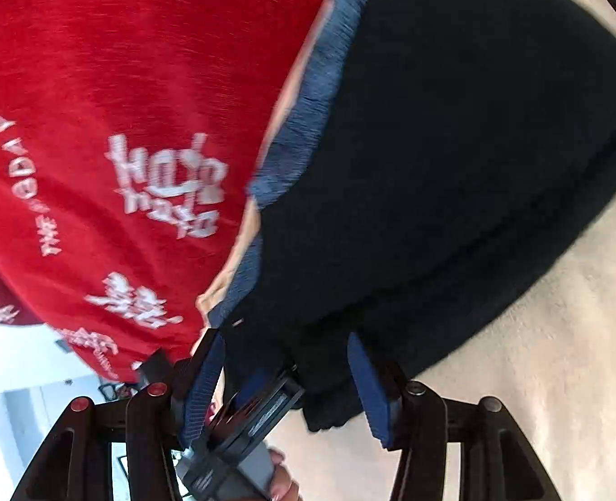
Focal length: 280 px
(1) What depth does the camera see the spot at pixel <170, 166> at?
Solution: Looks like 25.8 cm.
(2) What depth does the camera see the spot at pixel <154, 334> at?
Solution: Looks like 61.6 cm.
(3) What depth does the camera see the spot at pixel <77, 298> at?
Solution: Looks like 44.8 cm.
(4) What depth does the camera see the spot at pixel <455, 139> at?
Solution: Looks like 11.1 cm.
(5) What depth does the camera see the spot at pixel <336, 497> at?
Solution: Looks like 25.4 cm.
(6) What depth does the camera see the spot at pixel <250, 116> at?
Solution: Looks like 24.3 cm.
